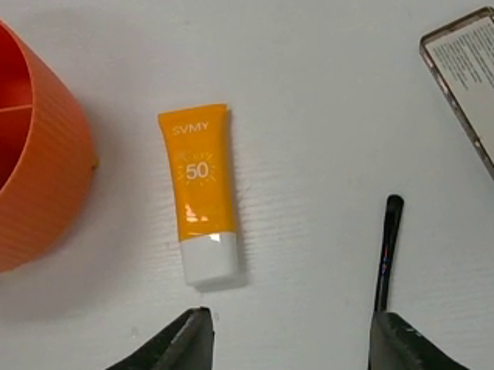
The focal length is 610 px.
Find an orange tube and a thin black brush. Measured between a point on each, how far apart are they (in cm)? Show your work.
Orange tube: at (198, 191), depth ≈ 37.6 cm
Thin black brush: at (384, 275), depth ≈ 36.2 cm
Gap in the image plane ≈ 12.3 cm
Depth gap = 37.6 - 36.2 = 1.4 cm
Total distance = sqrt(gap in the image plane^2 + depth gap^2) = sqrt(12.3^2 + 1.4^2) = 12.4 cm
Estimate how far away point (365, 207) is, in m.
0.378
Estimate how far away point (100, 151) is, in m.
0.411
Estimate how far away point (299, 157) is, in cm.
39.1
